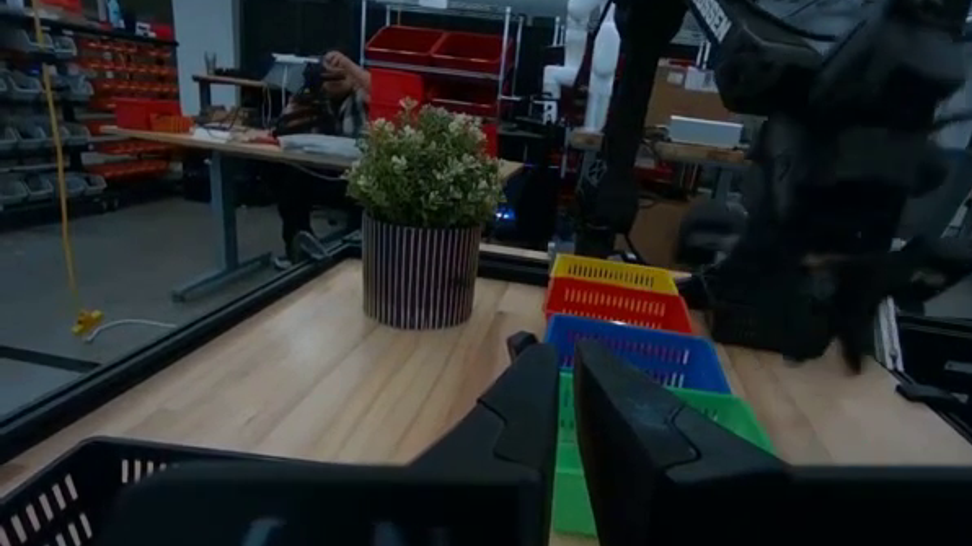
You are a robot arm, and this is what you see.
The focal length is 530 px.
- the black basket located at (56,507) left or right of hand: left
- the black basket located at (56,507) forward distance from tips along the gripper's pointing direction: 0.116 m
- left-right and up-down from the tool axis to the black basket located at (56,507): left by 0.253 m; down by 0.150 m
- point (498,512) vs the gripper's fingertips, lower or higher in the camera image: lower
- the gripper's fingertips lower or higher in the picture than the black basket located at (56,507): higher
